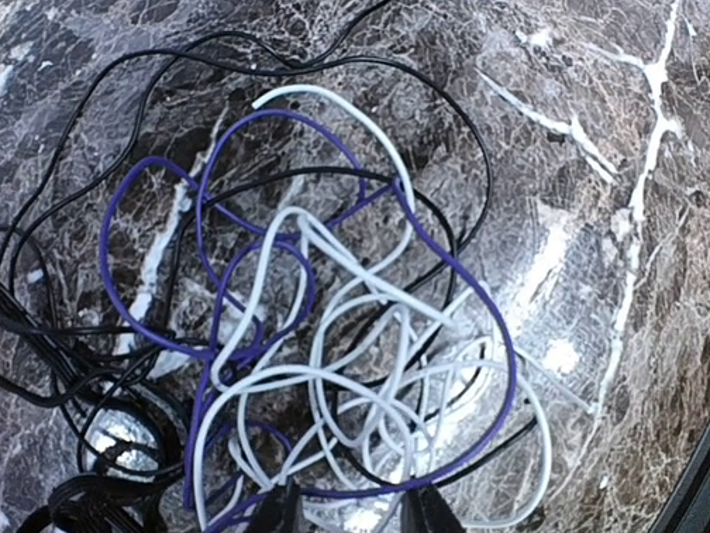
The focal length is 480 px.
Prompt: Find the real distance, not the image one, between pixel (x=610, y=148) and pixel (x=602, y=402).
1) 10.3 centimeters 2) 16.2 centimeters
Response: 1)

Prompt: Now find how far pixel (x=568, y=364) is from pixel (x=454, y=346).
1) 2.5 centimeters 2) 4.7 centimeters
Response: 2)

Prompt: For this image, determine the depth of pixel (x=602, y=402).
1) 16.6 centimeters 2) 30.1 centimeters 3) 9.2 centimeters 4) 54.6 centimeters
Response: 1)

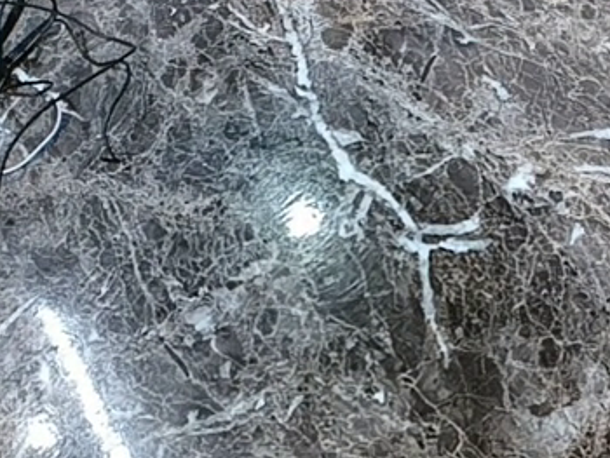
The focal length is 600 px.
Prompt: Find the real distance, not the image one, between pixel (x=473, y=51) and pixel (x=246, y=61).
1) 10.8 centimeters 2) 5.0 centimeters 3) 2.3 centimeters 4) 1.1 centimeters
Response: 1)

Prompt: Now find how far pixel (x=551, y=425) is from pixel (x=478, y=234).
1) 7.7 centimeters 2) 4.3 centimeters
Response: 1)

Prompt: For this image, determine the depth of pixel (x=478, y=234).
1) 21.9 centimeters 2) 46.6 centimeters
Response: 1)

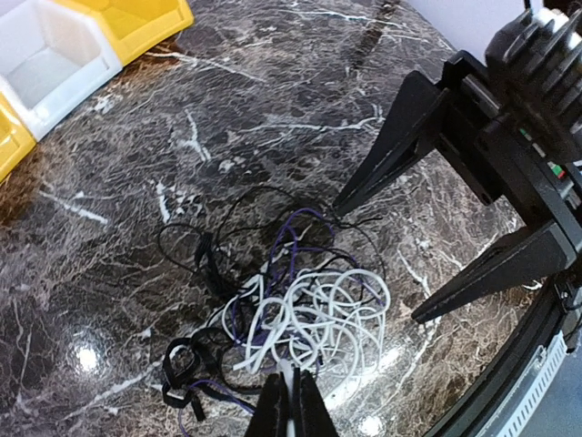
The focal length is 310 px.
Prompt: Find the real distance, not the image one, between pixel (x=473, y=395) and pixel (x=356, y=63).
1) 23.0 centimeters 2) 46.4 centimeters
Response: 2)

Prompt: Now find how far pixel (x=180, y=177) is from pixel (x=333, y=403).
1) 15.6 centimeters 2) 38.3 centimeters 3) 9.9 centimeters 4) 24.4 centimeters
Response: 4)

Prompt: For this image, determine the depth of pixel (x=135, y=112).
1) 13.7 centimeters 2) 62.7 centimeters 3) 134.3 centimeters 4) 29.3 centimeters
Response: 4)

